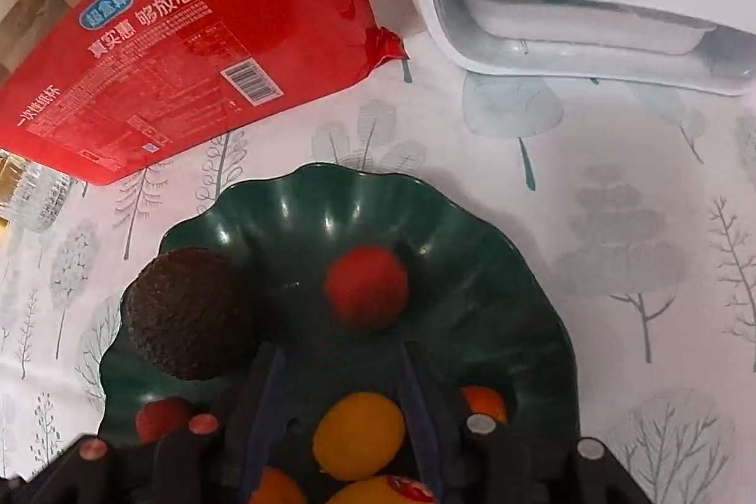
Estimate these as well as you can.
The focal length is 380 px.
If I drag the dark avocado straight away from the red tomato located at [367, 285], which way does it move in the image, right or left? left
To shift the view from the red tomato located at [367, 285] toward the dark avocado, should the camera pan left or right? left
